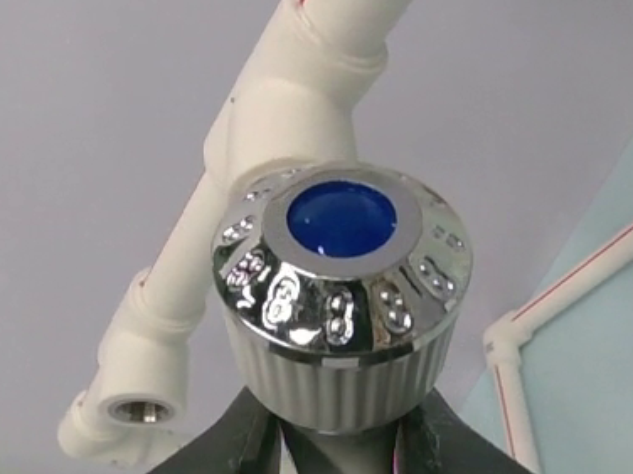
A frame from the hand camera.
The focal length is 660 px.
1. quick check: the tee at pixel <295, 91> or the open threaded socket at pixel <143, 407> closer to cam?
The tee is nearer the lens.
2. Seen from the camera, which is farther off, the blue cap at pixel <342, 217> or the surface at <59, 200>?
It's the surface at <59, 200>.
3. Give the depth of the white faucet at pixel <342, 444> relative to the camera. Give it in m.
Approximately 0.108 m.
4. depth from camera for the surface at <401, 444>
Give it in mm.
It's roughly 107 mm from the lens.
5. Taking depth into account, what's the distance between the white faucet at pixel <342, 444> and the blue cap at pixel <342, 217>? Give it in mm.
My estimate is 38 mm.
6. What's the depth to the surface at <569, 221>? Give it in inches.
Its depth is about 25.3 in.
